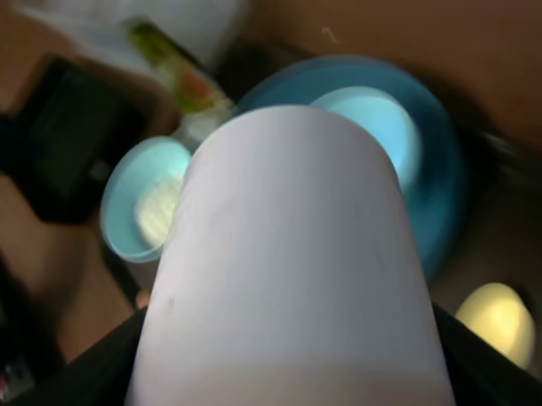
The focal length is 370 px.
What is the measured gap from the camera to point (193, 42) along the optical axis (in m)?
0.459

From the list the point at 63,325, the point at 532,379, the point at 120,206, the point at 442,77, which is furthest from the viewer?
the point at 63,325

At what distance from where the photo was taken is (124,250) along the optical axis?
1.197ft

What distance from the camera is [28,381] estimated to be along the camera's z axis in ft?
1.286

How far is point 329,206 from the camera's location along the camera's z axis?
0.074 meters

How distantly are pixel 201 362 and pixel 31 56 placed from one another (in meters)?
0.833

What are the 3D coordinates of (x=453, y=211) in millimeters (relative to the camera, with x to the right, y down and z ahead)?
(111, 5, 219)

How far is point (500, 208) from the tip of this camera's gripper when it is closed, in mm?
213

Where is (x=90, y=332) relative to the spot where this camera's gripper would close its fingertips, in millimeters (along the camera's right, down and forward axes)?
(-200, 108, 311)

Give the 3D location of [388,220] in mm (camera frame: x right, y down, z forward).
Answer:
(26, 4, 80)

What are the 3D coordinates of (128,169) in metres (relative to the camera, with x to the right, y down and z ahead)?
(-0.147, -0.034, 0.382)

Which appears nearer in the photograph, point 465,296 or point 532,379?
point 532,379

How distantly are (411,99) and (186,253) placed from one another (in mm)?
227

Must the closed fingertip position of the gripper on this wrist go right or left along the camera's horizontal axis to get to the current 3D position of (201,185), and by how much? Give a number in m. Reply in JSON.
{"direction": "left", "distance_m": 0.018}

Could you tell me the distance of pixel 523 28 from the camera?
0.881 feet

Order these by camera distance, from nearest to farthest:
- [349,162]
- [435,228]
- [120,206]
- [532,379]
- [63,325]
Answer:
[532,379], [349,162], [435,228], [120,206], [63,325]

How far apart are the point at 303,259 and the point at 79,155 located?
53.0cm

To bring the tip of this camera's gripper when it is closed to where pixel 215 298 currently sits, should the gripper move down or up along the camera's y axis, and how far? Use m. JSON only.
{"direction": "up", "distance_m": 0.018}

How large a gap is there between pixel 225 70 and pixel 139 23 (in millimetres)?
101

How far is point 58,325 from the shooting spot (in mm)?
438

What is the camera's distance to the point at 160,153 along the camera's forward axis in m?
0.372

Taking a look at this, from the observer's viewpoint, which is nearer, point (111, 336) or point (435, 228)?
point (111, 336)

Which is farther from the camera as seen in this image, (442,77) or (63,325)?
(63,325)

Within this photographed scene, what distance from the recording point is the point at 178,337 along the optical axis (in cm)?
6.4

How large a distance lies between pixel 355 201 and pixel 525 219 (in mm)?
214

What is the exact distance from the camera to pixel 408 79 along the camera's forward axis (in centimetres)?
25.3
